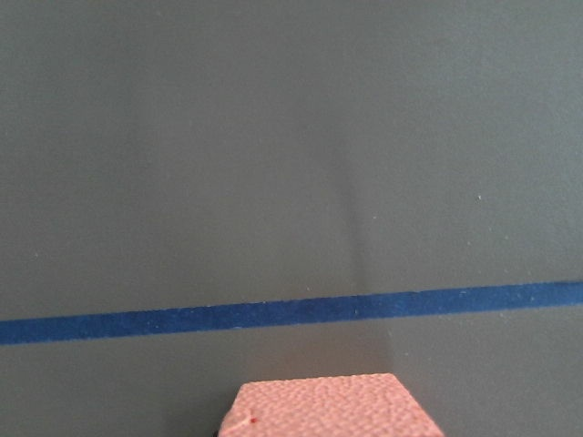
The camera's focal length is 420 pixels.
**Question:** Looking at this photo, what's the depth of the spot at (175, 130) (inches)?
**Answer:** Somewhere near 7.0 in.

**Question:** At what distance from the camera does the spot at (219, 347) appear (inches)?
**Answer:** I'd estimate 6.6 in.

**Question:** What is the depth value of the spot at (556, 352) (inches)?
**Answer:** It's about 6.5 in away.

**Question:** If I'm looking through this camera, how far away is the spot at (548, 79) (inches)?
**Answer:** Depth: 6.9 in.

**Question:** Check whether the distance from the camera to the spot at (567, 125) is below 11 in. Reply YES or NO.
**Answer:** YES

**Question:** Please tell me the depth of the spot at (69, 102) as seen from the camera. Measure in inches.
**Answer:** I'd say 7.1 in.

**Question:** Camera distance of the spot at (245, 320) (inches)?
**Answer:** Somewhere near 6.6 in.

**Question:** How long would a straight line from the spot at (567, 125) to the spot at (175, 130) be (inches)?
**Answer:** Estimated: 6.4 in.

